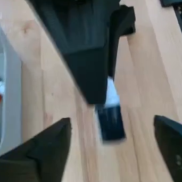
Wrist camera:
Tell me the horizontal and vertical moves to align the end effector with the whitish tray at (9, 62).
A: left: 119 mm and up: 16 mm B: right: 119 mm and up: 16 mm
A
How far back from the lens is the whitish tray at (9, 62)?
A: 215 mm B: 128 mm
A
